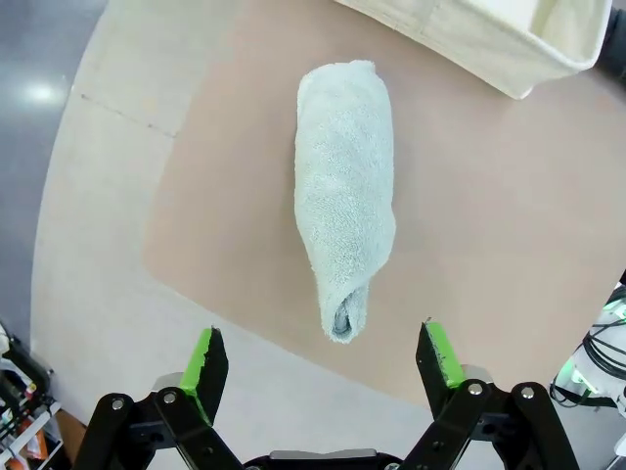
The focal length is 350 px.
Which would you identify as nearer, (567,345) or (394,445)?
(567,345)

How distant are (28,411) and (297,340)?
2.28m

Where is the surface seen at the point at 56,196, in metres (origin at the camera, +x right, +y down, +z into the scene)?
(-1.212, -0.202, 1.367)

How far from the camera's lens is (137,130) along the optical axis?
4.084 ft

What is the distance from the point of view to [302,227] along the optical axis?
0.761ft

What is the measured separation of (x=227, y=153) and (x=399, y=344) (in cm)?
29.8

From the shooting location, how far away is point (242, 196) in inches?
14.98

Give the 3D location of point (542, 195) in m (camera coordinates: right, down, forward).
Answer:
(0.263, -0.050, 0.343)

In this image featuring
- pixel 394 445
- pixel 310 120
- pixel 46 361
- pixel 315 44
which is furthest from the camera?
pixel 46 361

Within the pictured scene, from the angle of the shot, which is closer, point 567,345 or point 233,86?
point 233,86

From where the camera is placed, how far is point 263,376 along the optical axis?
1434 mm

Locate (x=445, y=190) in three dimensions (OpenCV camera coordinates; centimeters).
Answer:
(14.2, -5.2, 35.6)

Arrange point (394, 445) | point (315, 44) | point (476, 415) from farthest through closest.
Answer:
point (394, 445), point (315, 44), point (476, 415)

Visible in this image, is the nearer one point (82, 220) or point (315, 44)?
point (315, 44)

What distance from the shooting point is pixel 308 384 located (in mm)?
1425

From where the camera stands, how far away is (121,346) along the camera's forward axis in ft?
4.99

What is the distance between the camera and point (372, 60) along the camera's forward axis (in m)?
0.33

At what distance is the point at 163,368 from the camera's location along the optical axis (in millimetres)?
1519

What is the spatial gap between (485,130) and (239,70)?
27.1 cm

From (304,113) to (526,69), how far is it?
0.671ft

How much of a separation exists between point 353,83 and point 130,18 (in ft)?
4.54

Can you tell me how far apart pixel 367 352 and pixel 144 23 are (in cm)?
144.5

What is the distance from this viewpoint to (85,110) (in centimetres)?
124.4
